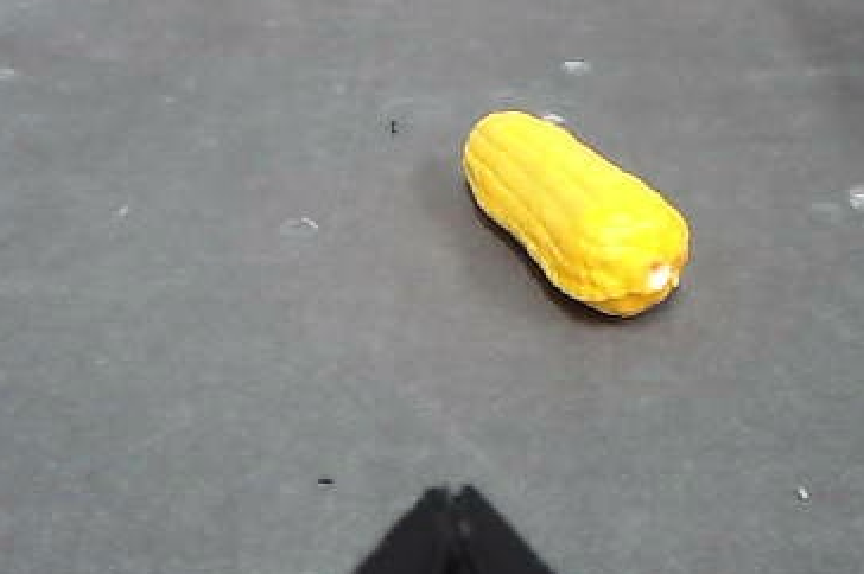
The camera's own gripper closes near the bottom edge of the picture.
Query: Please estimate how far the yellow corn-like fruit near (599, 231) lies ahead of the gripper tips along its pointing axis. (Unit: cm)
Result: 23.8cm.
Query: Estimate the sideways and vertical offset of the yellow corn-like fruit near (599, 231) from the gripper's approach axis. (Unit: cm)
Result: Right by 4.9cm; down by 3.1cm.
